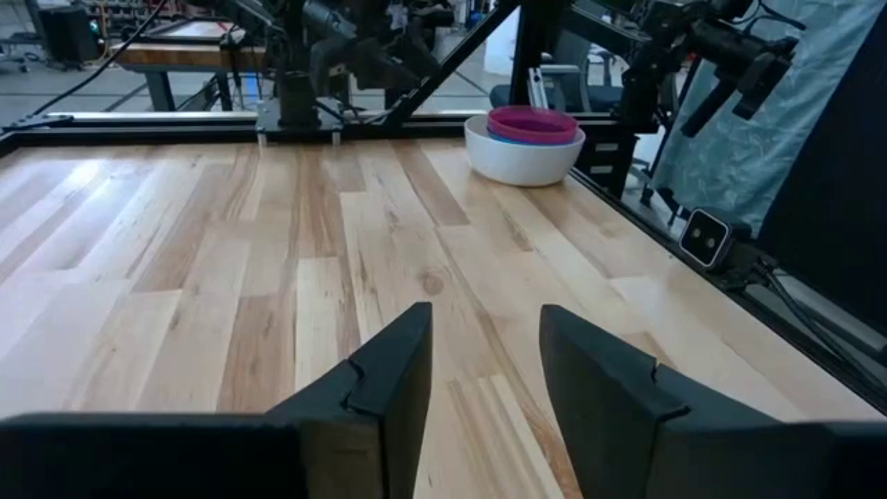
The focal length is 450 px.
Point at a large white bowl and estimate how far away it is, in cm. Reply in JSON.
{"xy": [521, 165], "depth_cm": 55.5}
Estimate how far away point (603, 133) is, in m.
0.84
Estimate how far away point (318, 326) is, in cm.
32.0
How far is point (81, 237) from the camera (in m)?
0.40
